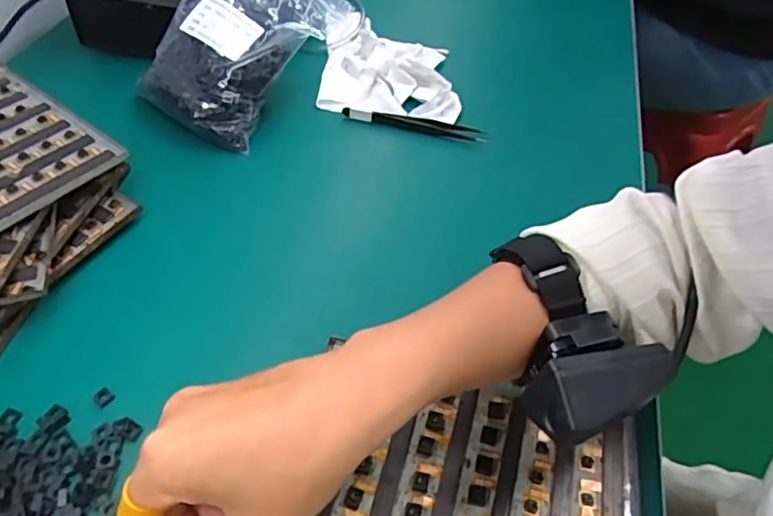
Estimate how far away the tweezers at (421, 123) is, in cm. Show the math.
Edge pixels: (342, 111), (483, 137)
True size across the view ≈ 12.4 cm
Apparent size = √((483 − 342)² + (137 − 111)²) = 143 px
Focal length ≈ 590 px
Depth = focal length × true size / apparent size = 590 × 12.4 / 143 = 51.2 cm
